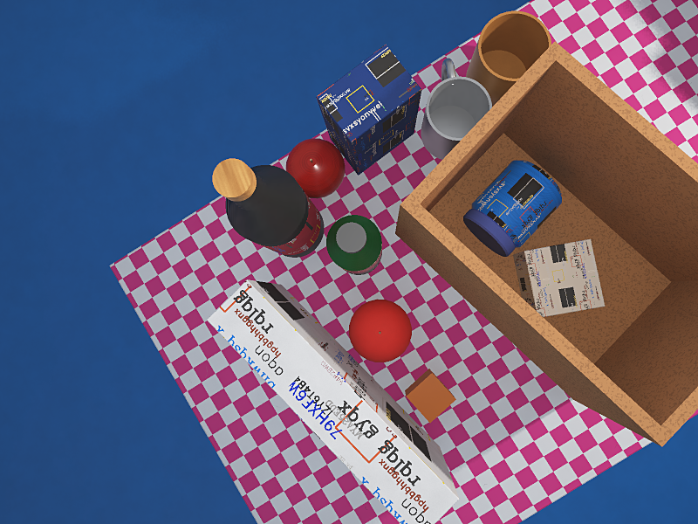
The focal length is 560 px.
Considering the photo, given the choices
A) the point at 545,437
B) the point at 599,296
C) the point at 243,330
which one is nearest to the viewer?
the point at 243,330

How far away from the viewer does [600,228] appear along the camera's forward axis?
694mm

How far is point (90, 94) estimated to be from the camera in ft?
4.87

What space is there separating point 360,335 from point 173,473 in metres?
0.99

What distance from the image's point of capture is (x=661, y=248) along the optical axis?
2.071 ft

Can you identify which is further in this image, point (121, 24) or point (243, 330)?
point (121, 24)

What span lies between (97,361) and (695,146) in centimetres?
136.9

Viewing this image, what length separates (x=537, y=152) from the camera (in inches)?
26.68

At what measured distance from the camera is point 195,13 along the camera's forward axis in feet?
4.86

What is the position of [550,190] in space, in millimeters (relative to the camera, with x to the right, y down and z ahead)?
(228, -80, 629)

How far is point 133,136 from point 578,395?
4.193ft

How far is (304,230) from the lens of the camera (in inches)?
22.72

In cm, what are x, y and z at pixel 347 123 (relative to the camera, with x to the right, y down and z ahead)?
(-0.1, -14.1, 56.9)

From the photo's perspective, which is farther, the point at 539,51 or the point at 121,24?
the point at 121,24

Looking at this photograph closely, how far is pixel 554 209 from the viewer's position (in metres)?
0.65

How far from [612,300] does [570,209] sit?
0.407 ft

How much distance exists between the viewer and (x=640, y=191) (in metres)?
0.56
